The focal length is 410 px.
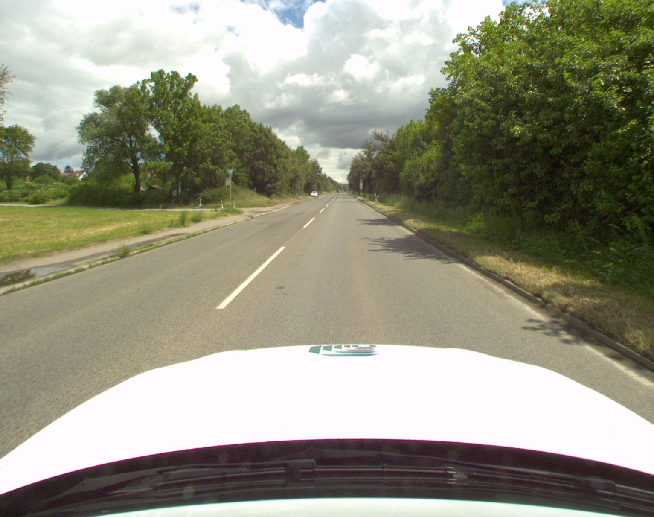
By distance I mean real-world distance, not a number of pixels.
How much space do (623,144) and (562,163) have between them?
211 centimetres

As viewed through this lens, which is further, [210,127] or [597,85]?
[210,127]

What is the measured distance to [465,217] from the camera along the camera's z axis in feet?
54.7

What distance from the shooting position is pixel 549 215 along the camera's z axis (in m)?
10.0

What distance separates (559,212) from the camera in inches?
390

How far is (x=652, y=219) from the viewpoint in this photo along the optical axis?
325 inches

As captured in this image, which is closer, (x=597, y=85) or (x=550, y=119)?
(x=597, y=85)

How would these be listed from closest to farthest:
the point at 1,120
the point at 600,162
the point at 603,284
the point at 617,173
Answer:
the point at 603,284 → the point at 617,173 → the point at 600,162 → the point at 1,120

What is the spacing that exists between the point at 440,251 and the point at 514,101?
4247 millimetres

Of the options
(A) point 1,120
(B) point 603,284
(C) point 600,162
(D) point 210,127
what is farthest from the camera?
(D) point 210,127

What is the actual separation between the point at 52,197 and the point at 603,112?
69.3m

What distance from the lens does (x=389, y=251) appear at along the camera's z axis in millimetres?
10488

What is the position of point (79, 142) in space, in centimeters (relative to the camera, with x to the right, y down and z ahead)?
(-2871, -1330, 4709)

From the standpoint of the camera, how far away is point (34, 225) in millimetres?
26983

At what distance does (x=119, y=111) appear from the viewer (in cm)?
4545

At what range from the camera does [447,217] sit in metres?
18.2

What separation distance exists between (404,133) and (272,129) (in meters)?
18.4

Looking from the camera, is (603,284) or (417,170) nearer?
(603,284)

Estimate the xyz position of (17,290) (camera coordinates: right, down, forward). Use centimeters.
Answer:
(-567, 52, 792)

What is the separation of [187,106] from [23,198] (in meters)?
38.7

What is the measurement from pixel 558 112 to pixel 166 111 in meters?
49.3

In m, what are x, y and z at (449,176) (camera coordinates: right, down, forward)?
(7.20, -4.78, 23.69)

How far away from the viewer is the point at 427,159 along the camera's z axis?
32.0m
